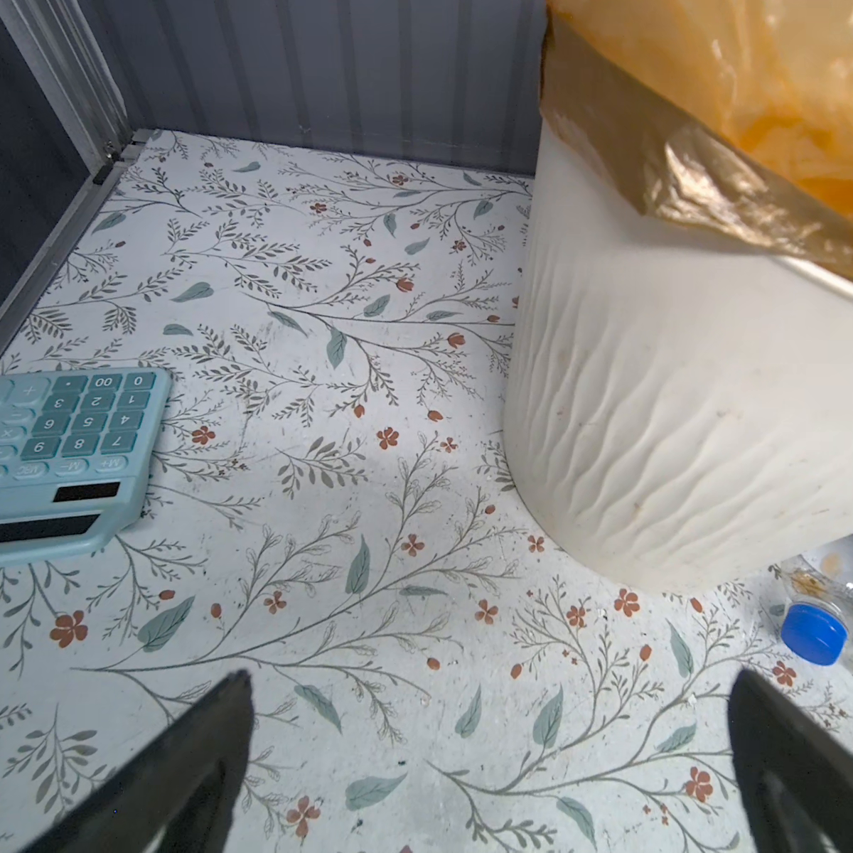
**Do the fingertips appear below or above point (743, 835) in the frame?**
above

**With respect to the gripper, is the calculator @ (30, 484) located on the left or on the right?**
left

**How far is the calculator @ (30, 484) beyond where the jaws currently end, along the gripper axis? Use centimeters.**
18.1cm

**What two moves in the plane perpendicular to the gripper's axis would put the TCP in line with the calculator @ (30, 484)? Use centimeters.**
26.8cm left; 6.7cm down

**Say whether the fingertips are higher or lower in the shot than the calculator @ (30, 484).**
lower

